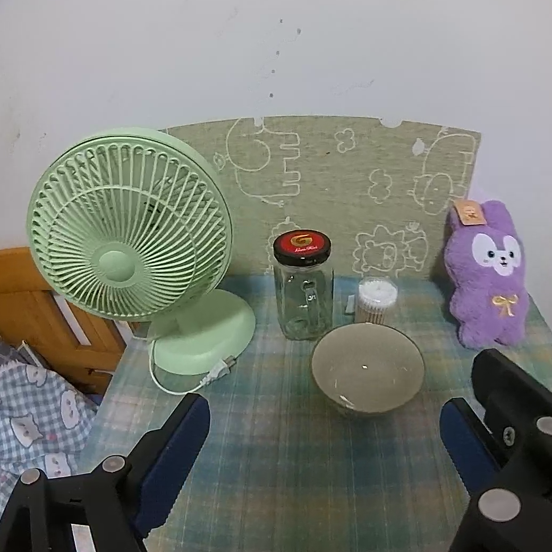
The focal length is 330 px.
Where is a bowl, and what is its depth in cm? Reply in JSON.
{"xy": [367, 367], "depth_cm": 38.5}
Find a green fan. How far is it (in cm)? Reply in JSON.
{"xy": [128, 219], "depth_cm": 21.8}
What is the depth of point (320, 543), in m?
0.26
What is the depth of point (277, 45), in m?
0.32
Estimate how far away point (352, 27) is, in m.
0.30
